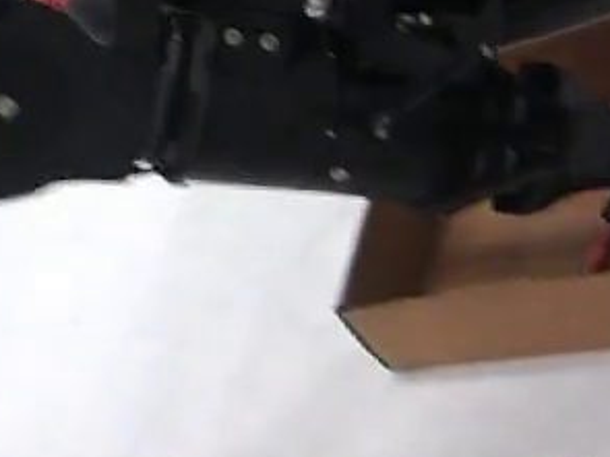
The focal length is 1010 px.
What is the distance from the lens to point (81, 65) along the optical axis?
29.6 cm

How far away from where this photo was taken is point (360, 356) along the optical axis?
18.04 inches

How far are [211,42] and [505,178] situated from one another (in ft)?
0.393

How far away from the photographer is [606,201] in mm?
435

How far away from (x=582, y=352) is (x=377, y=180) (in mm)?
115

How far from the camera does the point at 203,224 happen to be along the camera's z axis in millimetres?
601

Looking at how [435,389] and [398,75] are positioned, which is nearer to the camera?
[398,75]

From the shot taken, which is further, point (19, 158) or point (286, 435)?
point (286, 435)

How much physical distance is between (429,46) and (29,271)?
17.03 inches

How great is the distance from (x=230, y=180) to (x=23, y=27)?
0.082m

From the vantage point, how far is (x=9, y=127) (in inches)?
11.69

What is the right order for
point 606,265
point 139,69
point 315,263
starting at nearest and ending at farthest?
point 139,69
point 606,265
point 315,263

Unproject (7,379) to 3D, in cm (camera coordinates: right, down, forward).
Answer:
(-17.9, 9.1, 61.2)

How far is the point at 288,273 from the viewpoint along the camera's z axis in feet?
1.730

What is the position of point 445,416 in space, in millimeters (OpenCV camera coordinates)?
(57, 76, 409)

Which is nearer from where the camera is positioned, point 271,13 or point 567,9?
point 271,13

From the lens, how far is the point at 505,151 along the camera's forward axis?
1.157ft

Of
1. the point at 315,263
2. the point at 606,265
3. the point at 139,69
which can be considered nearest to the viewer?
the point at 139,69

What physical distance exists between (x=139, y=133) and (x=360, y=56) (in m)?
0.073

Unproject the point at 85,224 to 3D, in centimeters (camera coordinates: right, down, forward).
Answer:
(-14.7, -0.3, 68.0)

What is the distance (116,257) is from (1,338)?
9.3cm

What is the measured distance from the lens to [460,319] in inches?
15.58

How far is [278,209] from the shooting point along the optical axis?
0.568m
